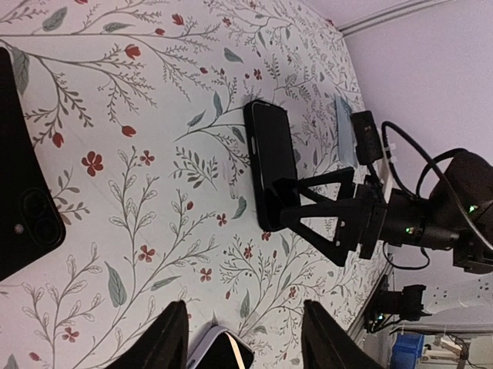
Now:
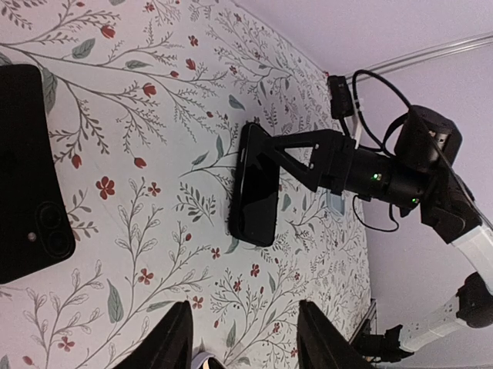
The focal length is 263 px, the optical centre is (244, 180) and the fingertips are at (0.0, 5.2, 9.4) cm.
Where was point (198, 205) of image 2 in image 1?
[198, 169]
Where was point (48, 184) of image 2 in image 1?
[28, 170]
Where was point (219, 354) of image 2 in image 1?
[233, 326]
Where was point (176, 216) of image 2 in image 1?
[174, 184]
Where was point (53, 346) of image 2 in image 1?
[57, 338]
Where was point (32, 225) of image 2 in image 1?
[17, 217]
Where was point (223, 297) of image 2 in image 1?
[233, 265]
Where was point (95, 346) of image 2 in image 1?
[100, 333]
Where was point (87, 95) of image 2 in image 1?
[63, 67]
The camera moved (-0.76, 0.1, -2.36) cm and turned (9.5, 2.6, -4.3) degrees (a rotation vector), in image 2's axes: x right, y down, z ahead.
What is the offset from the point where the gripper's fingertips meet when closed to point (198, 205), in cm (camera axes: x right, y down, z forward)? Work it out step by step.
Match in image 1: (198, 169)
Lens distortion: small
With the camera's turn undone = (198, 169) rotated by (-9.5, -2.6, 4.3) degrees = (185, 209)
Parallax in x = 185 − 198 = -13 px
Pixels from centre = 185 − 244 = -59 px
Depth = (focal length × move right − pixels from centre × move ahead) ÷ parallax = (263 × (-0.76) − (-59) × (-2.36)) ÷ (-13) = (-199.88 − 139.24) ÷ (-13) = -339.12 ÷ (-13) = 26.1 cm
Right of the camera = (x − centre x) × depth ÷ focal length = (198 − 244) × 26.1 ÷ 263 = -4.6 cm
Down from the camera = (y − centre y) × depth ÷ focal length = (205 − 180) × 26.1 ÷ 263 = 2.5 cm
Offset = (right, down, depth) − fingertips = (-4.6, 2.5, 26.1) − (0.0, 5.2, 9.4) = (-4.6, -2.7, 16.7) cm
Is that point where the fingertips would close? no
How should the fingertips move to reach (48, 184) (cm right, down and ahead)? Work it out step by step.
Match in image 1: (28, 170)
Lens distortion: too large to triangulate
Depth by eye ≈ 14.5 cm
Right of the camera ≈ -13.4 cm
Down from the camera ≈ 0.3 cm
Offset = (right, down, depth) − fingertips = (-13.4, 0.3, 14.5) − (0.0, 5.2, 9.4) = (-13.4, -4.9, 5.1) cm
Is that point where the fingertips would close? no
